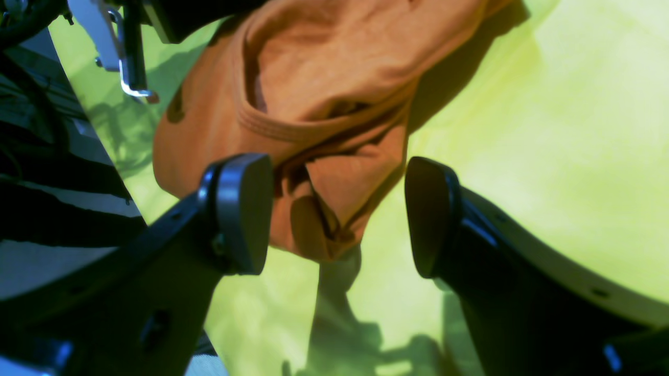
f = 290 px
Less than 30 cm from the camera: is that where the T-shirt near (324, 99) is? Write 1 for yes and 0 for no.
1
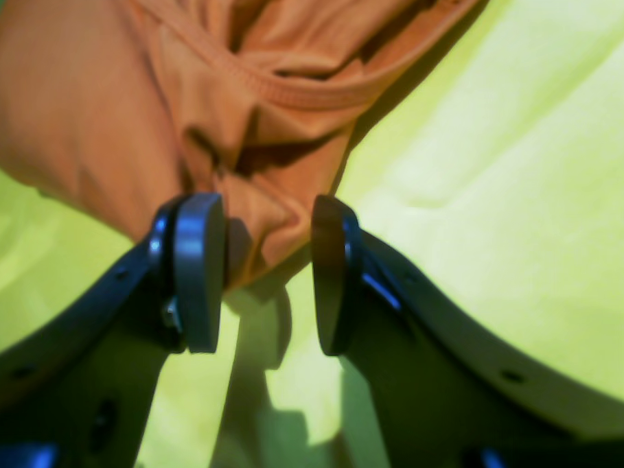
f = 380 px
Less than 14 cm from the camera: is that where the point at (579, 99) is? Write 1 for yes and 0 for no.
0
